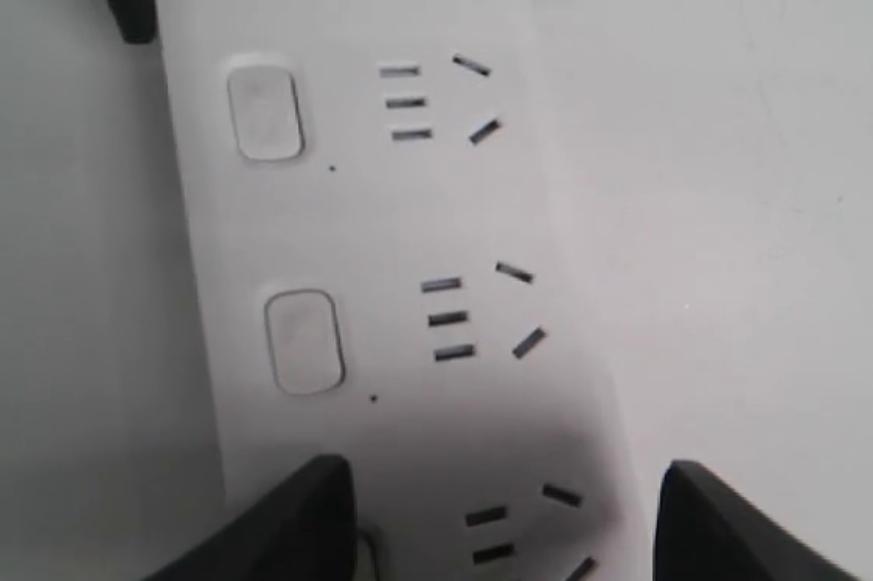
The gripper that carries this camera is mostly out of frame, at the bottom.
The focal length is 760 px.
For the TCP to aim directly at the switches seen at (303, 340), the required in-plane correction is 1.3 inches to the left and 1.1 inches up.
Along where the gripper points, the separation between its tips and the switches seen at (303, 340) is 0.7 inches.
